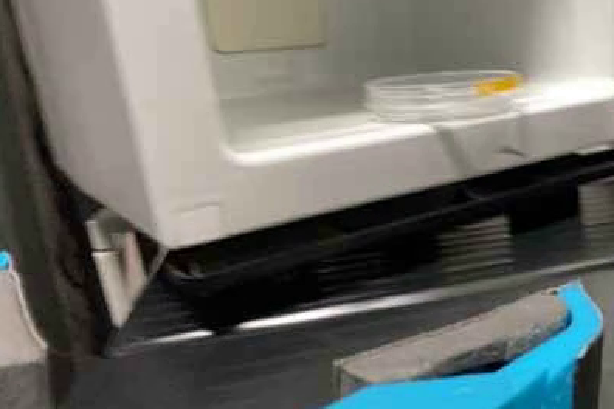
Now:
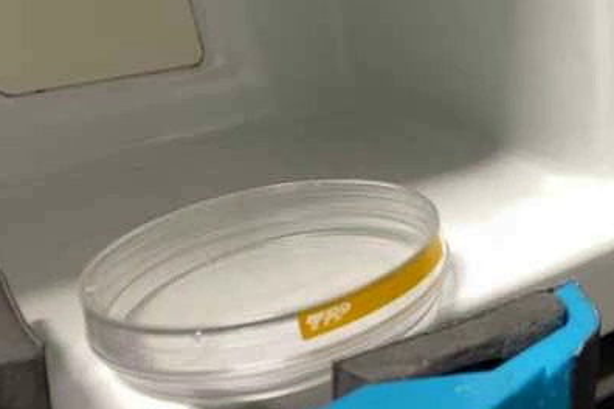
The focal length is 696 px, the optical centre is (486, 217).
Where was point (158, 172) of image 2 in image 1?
[316, 96]
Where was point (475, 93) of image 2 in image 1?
[506, 51]
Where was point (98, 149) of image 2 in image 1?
[262, 91]
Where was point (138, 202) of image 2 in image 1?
[319, 103]
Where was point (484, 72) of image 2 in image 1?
[513, 37]
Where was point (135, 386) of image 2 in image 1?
[400, 120]
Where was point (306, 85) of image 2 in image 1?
[384, 62]
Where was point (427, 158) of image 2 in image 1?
hidden
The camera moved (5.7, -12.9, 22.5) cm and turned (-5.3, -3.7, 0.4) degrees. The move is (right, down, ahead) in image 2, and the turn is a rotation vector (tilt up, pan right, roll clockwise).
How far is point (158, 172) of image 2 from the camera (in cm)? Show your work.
Match in image 1: (316, 96)
Lens distortion: small
With the camera's turn undone = (316, 96) rotated by (5.3, 3.7, -0.4) degrees = (359, 32)
Shift in x = 359 - 158 = 201 px
Pixels from centre = 359 - 486 = -127 px
Depth = (focal length * move right - pixels from centre * move ahead) / shift = (696 * 5.7 - (-127) * 22.5) / 201 = (3967.2 - (-2857.5)) / 201 = 6824.7 / 201 = 34.0 cm
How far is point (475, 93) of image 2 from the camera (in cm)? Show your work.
Match in image 1: (506, 51)
Lens distortion: small
With the camera's turn undone = (506, 51) rotated by (5.3, 3.7, -0.4) degrees = (551, -20)
Shift in y = -20 - 93 = -113 px
Pixels from centre = -20 - 217 = -237 px
Depth = (focal length * move down - pixels from centre * move ahead) / shift = (696 * (-12.9) - (-237) * 22.5) / (-113) = (-8978.4 - (-5332.5)) / (-113) = -3645.9 / (-113) = 32.3 cm
